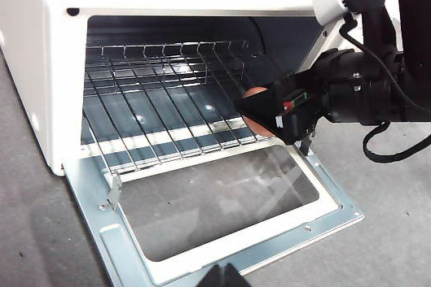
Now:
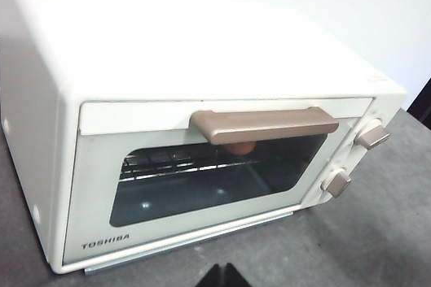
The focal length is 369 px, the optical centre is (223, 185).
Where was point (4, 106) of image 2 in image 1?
out of view
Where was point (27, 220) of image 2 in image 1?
[28, 130]
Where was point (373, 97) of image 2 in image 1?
hidden
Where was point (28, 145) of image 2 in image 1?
[23, 57]
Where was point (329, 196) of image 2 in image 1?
hidden
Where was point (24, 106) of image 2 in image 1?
[15, 16]
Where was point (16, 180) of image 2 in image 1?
[16, 93]
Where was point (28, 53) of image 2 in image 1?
out of view
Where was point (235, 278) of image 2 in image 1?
on the gripper
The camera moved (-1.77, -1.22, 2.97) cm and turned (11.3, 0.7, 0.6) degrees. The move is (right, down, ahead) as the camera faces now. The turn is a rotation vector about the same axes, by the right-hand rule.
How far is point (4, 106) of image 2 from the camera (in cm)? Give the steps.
Same point in image 1: out of view, so can't triangulate
Estimated depth ~ 36.8 cm
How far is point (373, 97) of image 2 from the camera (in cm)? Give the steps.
Same point in image 1: hidden, so can't triangulate
Estimated depth ~ 37.4 cm
